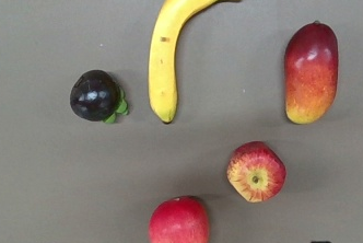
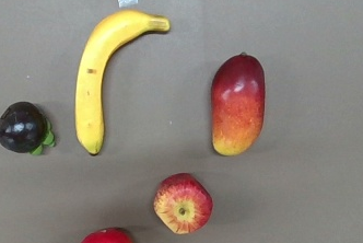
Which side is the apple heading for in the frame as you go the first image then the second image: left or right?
left
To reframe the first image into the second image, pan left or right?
right
